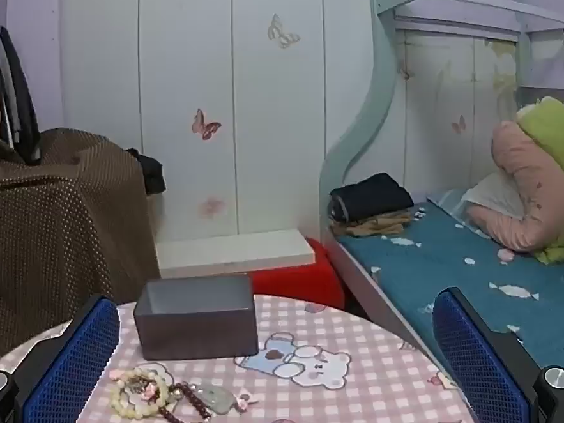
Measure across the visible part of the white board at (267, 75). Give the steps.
True size ≈ 39.9 cm
Edge pixels: (233, 76), (323, 74)
Size in the image = √((323 - 233)² + (76 - 74)²) = 90 px
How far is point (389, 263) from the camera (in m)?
1.32
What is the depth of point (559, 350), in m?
0.72
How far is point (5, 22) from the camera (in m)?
1.31
